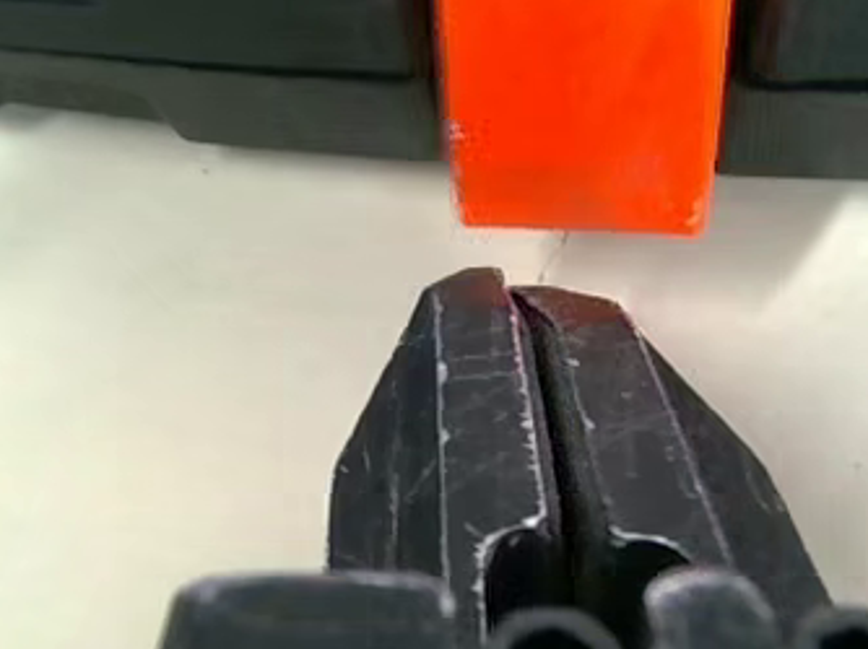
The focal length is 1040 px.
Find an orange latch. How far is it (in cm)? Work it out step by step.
Position in the image: (580, 40)
Opposite edges: (440, 61), (726, 61)
Size in the image = 726 - 440 = 286 px
Actual size ≈ 2.6 cm
Distance = focal length × actual size / size in the image = 1040 × 2.6 / 286 = 9.5 cm
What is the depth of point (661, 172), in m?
0.10
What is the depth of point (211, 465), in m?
0.13
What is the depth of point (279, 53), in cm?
11.5
